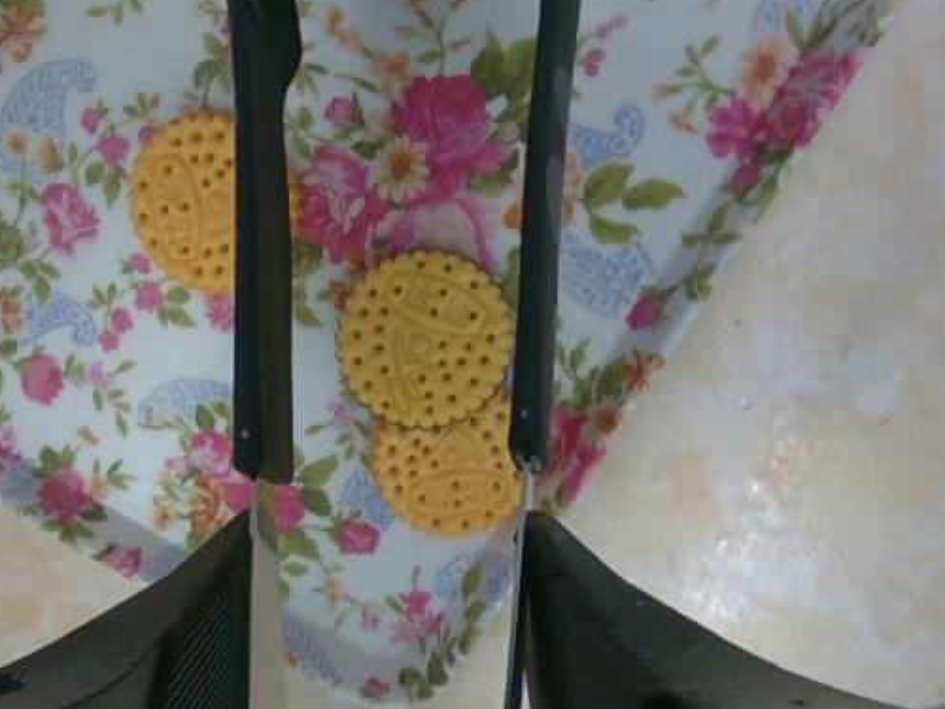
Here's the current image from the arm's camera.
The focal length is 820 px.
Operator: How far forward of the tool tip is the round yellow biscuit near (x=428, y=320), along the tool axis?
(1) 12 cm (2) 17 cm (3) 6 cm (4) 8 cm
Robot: (4)
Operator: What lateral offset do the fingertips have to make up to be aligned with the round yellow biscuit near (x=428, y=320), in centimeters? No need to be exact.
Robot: Right 1 cm
